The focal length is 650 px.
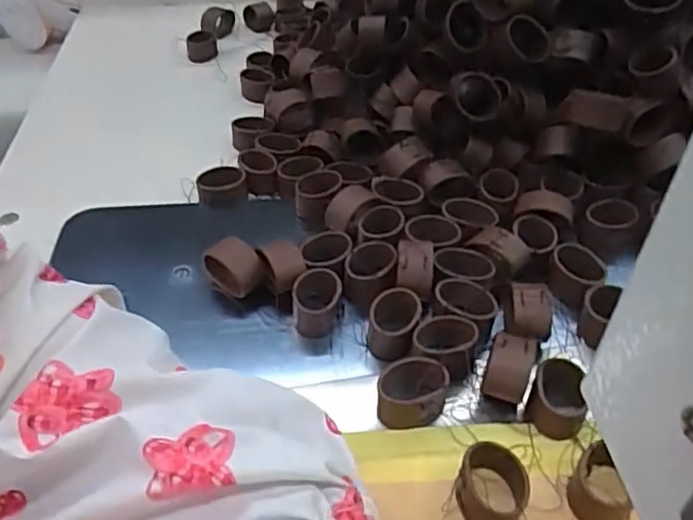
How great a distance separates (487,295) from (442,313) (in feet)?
0.087

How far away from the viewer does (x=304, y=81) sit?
467mm

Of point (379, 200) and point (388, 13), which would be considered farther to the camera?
point (388, 13)

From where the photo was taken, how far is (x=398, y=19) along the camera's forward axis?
17.22 inches

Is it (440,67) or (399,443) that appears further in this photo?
(440,67)

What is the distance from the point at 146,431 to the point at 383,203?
0.212 meters

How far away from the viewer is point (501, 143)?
1.368ft

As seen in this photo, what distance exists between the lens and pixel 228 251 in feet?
1.111

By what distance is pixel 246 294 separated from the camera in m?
0.343

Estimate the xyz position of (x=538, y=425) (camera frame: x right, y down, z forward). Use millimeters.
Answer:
(84, 72, 284)

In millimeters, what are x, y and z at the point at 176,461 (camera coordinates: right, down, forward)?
(-52, 61, 196)

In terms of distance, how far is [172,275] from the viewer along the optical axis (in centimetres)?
35.4

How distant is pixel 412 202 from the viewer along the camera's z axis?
15.07 inches

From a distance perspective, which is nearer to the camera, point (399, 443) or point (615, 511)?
point (615, 511)

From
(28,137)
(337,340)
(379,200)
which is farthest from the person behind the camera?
(28,137)

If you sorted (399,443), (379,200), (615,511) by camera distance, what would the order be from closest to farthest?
(615,511), (399,443), (379,200)

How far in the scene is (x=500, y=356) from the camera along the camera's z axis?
287mm

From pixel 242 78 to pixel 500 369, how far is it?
343 millimetres

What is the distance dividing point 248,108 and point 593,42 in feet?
0.850

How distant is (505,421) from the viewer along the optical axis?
0.946ft

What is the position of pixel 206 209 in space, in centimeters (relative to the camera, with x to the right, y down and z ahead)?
(-8.9, -3.2, 40.7)

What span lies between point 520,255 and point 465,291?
0.042m

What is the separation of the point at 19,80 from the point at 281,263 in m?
0.509
